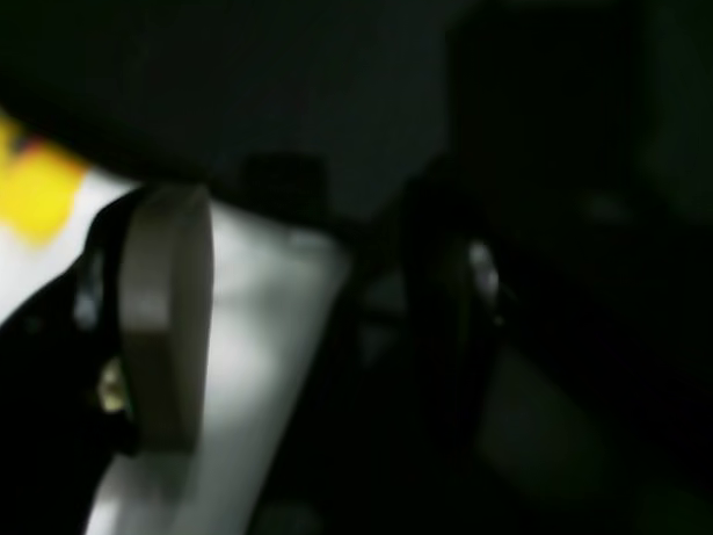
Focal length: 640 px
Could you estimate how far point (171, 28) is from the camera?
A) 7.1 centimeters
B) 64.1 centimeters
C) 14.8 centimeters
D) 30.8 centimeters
C
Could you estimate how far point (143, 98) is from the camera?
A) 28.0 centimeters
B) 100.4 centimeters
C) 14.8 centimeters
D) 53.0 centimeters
C
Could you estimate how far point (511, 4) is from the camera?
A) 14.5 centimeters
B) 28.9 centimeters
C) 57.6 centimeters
A
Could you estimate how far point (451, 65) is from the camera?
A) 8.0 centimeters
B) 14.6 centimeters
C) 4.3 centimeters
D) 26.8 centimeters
B
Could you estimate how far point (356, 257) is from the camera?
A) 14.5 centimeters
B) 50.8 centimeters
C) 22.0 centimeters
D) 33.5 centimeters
A
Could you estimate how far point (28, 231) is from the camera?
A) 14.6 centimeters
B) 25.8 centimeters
A
